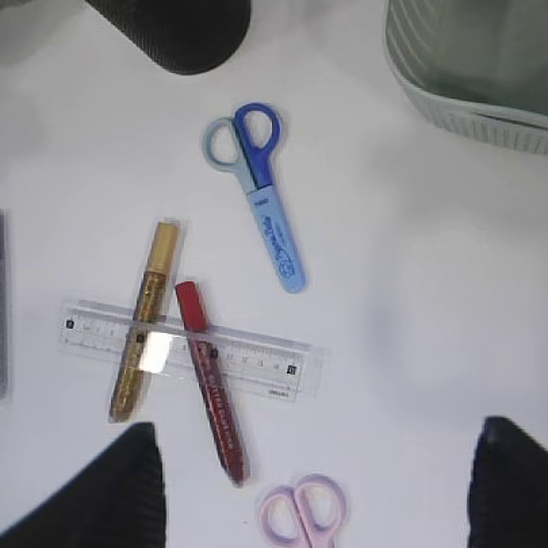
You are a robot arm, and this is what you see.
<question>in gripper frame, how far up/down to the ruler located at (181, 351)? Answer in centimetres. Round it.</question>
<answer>Down: 13 cm.</answer>
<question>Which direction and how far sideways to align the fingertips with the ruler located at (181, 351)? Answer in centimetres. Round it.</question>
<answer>Left: 8 cm.</answer>
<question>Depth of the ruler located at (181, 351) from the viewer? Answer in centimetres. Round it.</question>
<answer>42 cm.</answer>
